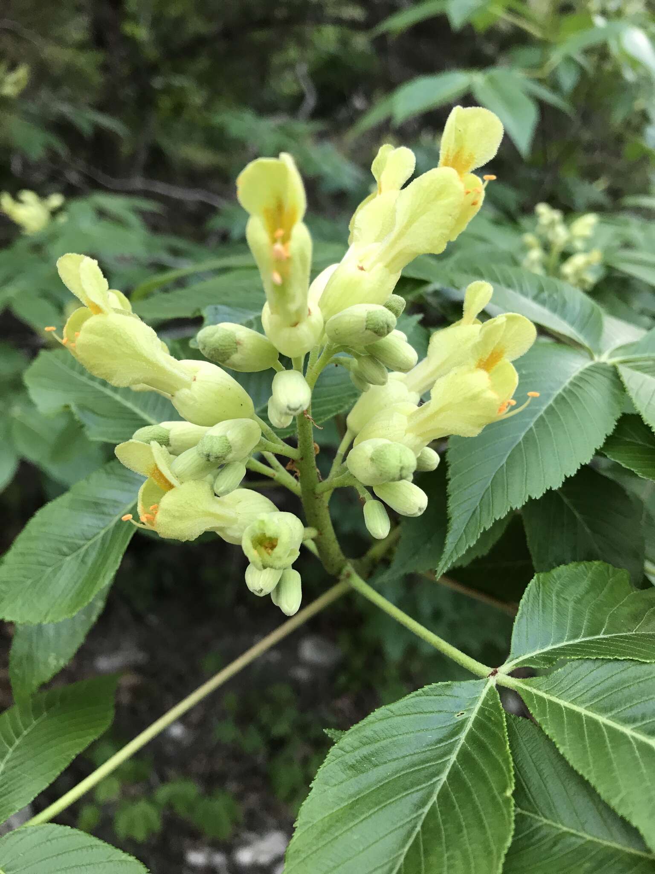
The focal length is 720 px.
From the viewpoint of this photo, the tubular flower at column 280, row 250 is 9.3 cm away.
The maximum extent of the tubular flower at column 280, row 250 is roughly 2.6 cm.
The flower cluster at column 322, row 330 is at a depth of 11.1 cm.
